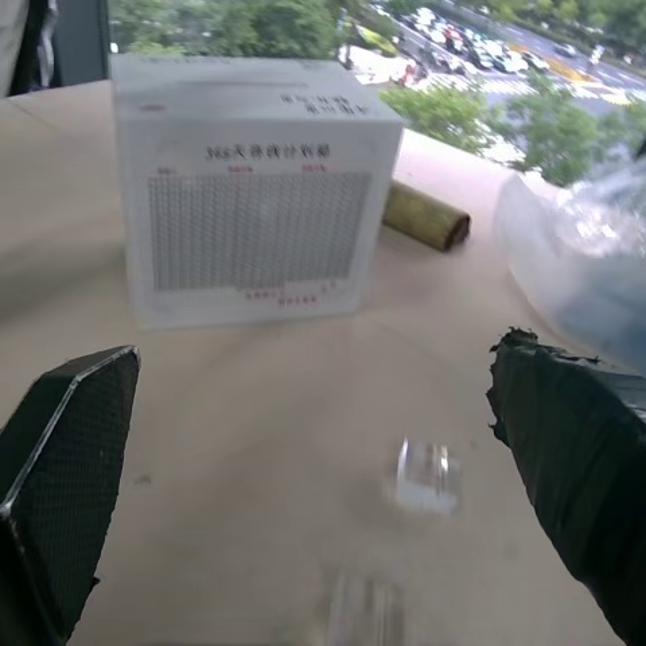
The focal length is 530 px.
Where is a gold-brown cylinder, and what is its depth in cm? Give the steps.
Pixel: (425, 216)
Edge pixels: (415, 239), (434, 197)
Size in pixels = sqrt((434 - 415)^2 + (239 - 197)^2) = 46 px
Physical size ≈ 4.1 cm
Distance from the camera = focal length * physical size / size in pixels = 530 * 4.1 / 46 = 47.2 cm
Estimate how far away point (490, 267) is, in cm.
47.6
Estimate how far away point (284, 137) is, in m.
0.29
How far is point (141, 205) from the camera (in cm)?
29.5
